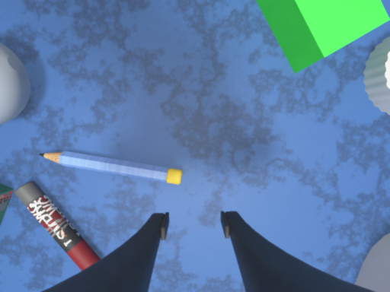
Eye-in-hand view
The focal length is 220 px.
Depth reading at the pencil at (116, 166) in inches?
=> 5.8 inches.
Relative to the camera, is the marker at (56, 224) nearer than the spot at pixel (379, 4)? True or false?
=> False.
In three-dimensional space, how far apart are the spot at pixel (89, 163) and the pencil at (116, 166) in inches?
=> 0.7 inches.
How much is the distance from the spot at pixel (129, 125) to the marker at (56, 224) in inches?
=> 3.3 inches.
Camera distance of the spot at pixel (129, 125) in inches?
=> 6.1 inches.
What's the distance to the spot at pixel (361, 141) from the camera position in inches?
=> 6.1 inches.
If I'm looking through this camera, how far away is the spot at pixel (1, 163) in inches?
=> 6.2 inches.
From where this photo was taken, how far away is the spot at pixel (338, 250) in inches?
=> 6.4 inches.
